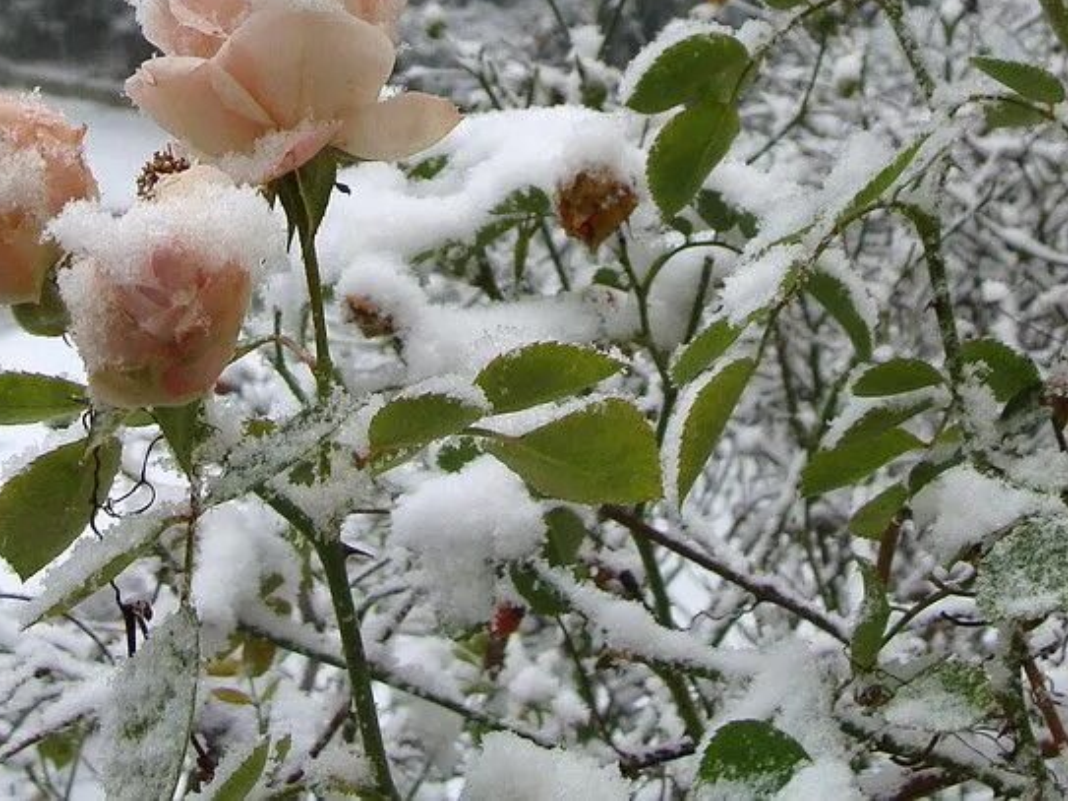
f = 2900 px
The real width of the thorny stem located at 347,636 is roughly 0.2 inches.
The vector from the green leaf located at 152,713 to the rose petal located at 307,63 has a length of 5.9 inches.
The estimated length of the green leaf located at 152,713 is 1.8 inches.
